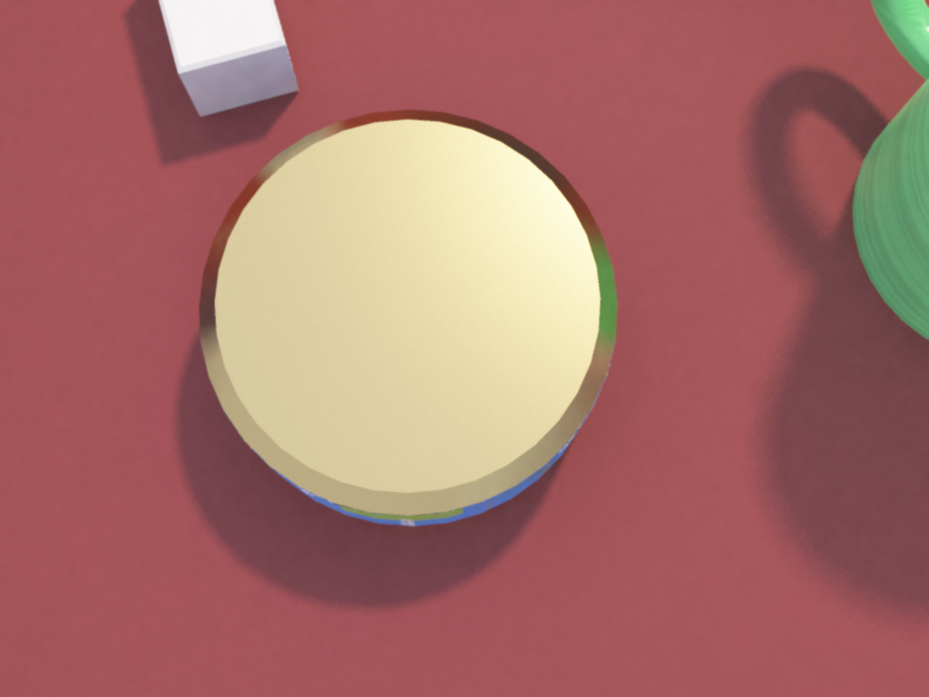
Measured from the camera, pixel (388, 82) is 11.6 in away.
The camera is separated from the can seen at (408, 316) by 9.7 in.
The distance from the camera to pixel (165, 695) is 10.4 in.
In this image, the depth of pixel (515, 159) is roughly 10.0 in.
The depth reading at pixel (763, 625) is 10.6 in.
